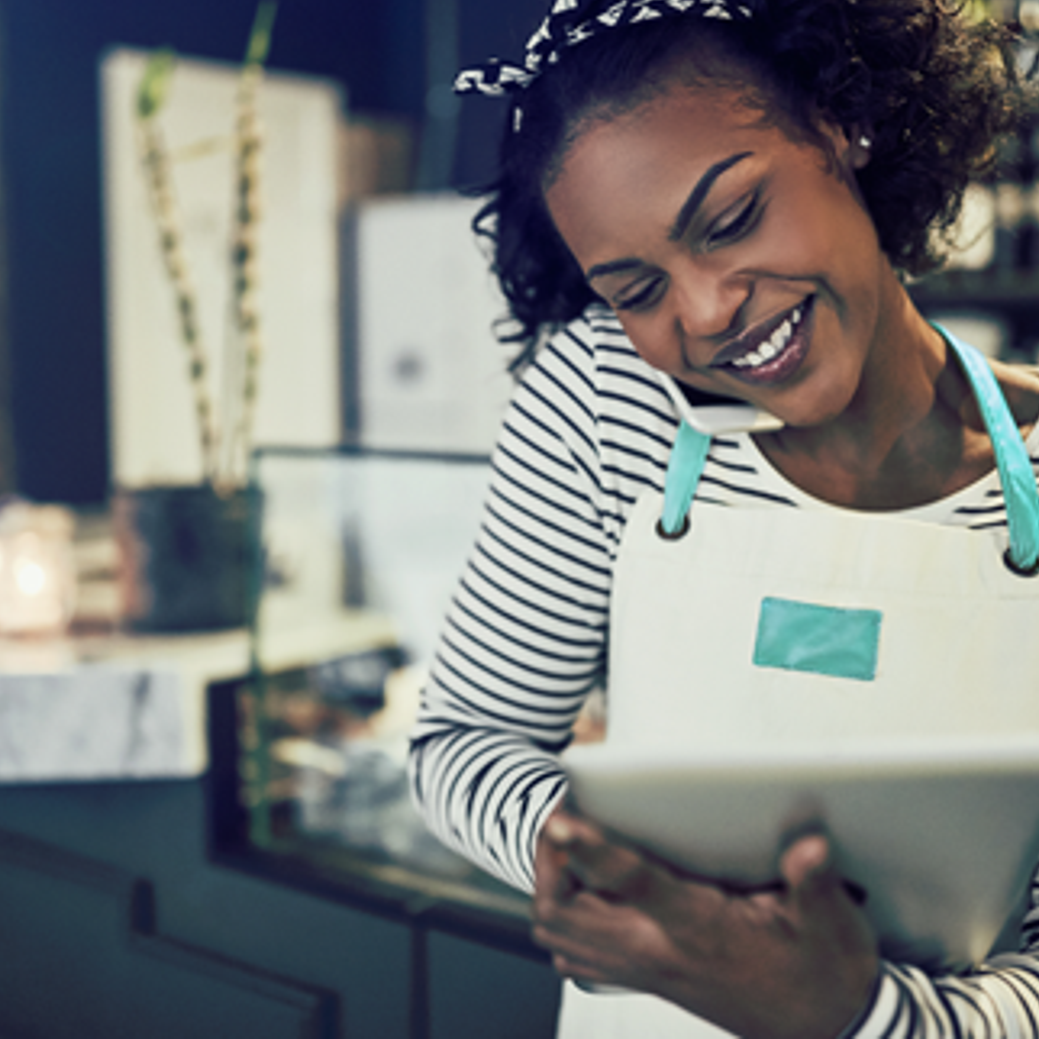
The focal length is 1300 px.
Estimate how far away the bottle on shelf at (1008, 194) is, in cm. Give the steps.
Endpoints: (1010, 133), (1010, 271)
Physical size ≈ 34.8 cm
Size in pixels = 271 − 133 = 138 px
Distance from the camera = focal length × physical size / size in pixels = 1300 × 34.8 / 138 = 327.8 cm
